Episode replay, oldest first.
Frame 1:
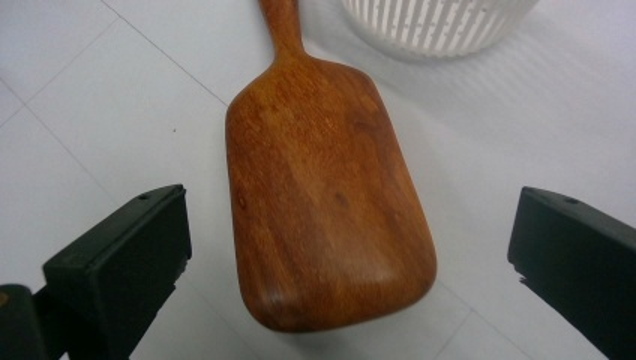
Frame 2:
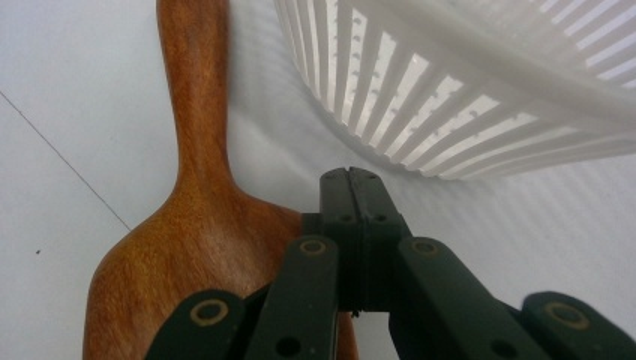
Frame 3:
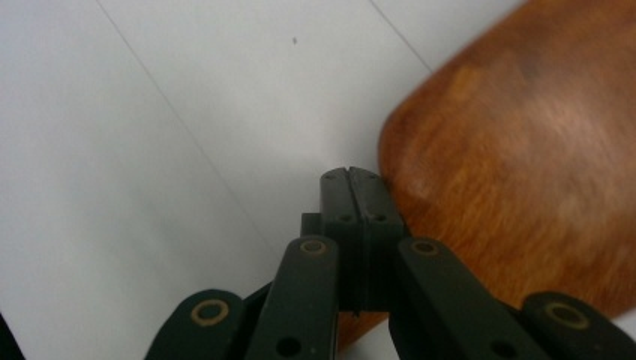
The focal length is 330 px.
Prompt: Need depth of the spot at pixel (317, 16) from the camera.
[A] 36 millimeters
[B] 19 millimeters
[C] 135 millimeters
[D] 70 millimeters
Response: C

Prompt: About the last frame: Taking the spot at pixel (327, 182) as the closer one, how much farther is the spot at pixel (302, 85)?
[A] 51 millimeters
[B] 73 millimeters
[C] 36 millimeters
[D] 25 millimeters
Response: C

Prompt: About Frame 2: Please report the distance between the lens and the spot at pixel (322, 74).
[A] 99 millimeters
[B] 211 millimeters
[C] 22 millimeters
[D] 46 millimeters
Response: A

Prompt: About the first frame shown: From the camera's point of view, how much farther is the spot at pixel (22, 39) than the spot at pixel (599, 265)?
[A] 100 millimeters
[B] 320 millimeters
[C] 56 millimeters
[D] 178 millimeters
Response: D

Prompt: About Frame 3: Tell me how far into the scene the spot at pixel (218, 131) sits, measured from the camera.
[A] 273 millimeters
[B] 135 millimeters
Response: B

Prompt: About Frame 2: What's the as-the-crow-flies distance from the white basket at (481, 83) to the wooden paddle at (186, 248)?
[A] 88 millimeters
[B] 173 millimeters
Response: A

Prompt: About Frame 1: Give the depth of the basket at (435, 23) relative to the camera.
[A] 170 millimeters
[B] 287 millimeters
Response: A

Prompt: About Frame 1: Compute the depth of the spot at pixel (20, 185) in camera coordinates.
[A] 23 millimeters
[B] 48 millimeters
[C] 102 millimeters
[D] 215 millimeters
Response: D

